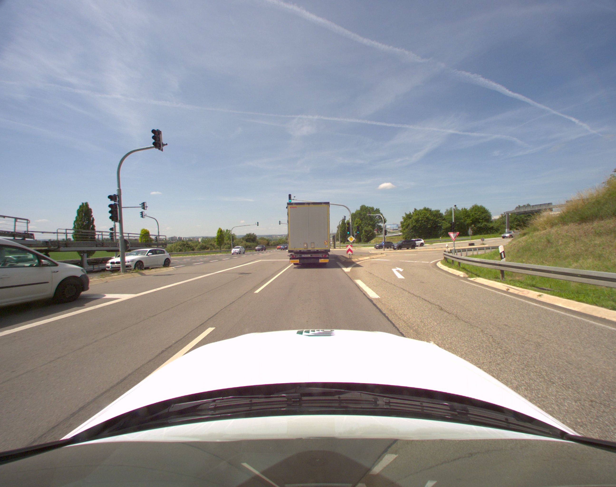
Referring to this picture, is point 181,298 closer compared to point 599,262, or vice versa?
point 181,298

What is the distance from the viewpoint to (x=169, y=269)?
538 inches

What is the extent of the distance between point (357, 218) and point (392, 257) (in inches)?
1914

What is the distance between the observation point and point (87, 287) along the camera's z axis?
6676 mm

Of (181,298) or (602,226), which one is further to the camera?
(602,226)

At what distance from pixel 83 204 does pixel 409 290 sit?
195 feet

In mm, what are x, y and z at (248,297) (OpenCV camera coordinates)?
(-1832, 1571, 6596)

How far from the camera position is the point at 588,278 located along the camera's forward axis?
5.28 meters

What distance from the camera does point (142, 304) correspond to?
19.2 feet

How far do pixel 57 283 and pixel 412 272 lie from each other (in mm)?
12911

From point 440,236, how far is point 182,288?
71.2m

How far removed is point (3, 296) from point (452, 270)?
15.5 meters

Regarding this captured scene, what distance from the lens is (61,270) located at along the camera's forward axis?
6.05 m

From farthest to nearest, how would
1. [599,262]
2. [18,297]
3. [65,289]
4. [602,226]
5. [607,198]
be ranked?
[607,198] → [602,226] → [599,262] → [65,289] → [18,297]

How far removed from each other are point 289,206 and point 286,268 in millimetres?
3730

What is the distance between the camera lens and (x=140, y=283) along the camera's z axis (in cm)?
914

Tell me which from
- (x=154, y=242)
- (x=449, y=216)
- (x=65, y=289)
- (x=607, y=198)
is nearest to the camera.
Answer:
(x=65, y=289)

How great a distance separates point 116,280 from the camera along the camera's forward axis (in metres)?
9.95

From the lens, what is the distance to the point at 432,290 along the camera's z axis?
23.7 ft

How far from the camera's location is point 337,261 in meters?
18.8

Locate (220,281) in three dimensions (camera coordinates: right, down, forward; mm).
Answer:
(-3764, 1604, 9457)

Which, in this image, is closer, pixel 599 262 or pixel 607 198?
pixel 599 262

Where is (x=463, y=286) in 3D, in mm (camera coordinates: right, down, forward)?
(5184, 1501, 7887)
